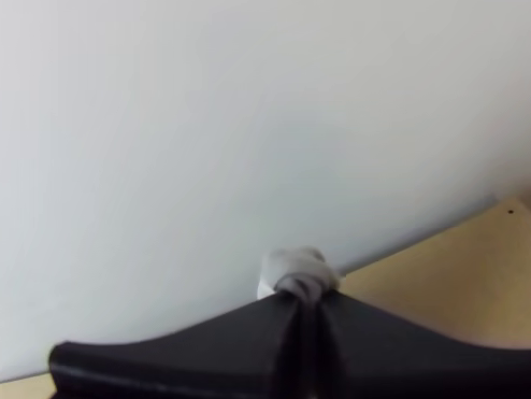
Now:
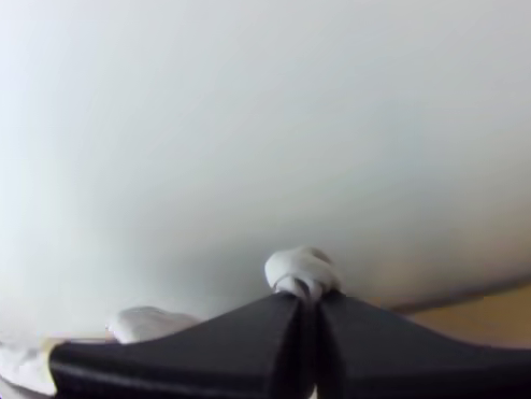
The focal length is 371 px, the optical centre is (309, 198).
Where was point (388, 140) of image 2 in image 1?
[209, 46]
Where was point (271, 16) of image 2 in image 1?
out of view
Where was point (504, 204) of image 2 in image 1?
[399, 116]
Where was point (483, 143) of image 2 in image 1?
[346, 30]
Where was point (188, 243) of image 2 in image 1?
[14, 245]
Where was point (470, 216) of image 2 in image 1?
[354, 139]
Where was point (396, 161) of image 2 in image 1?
[226, 75]
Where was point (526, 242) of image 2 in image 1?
[442, 167]
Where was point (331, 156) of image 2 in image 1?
[138, 84]
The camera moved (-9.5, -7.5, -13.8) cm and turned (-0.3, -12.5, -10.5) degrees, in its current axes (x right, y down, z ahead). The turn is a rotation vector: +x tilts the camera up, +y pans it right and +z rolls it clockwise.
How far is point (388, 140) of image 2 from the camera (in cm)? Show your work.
In image 1: (209, 46)
Lens distortion: too large to triangulate
Estimated depth ≈ 45.4 cm
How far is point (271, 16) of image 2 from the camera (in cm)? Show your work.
In image 1: out of view, so can't triangulate
Estimated depth ≈ 37.6 cm
